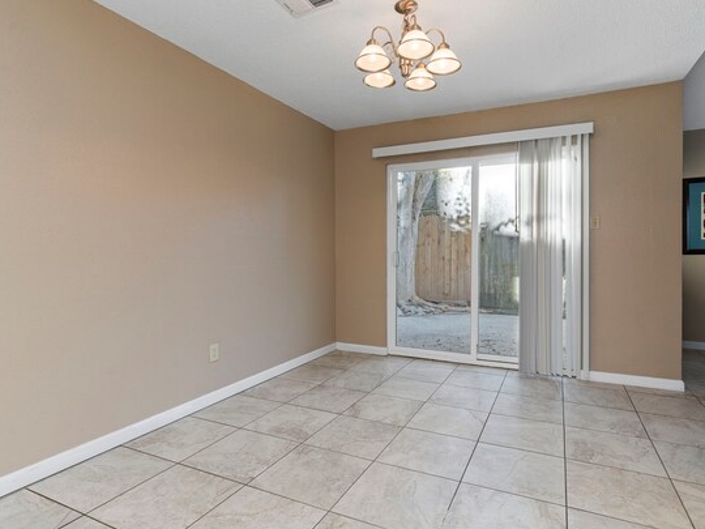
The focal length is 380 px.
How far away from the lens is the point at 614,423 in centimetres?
244

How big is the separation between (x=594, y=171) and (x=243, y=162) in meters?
3.03

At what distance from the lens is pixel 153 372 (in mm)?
2531

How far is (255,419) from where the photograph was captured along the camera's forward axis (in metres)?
2.65

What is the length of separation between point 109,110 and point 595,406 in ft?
12.4

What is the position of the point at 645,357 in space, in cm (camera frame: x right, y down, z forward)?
(249, 78, 310)

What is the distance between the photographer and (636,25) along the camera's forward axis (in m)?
2.24

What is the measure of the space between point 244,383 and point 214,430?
71cm

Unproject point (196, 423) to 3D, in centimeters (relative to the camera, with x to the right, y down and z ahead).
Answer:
(-104, 107, 262)

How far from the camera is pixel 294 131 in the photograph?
3.77 meters

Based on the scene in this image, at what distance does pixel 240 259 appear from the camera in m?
3.17

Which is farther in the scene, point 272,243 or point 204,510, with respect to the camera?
point 272,243

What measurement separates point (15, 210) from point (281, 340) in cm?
220

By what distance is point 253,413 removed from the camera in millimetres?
2764

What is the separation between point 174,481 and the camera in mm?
1960

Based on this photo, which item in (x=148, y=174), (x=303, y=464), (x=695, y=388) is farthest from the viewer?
(x=695, y=388)

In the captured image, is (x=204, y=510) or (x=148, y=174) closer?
(x=204, y=510)

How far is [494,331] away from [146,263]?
309 centimetres

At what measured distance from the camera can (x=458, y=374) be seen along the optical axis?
11.6 feet

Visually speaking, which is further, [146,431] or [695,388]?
[695,388]

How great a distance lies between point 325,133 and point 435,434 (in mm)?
3277

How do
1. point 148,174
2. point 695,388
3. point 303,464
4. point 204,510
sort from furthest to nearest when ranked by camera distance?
point 695,388, point 148,174, point 303,464, point 204,510

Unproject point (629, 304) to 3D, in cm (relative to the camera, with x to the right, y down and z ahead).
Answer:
(239, 35, 314)
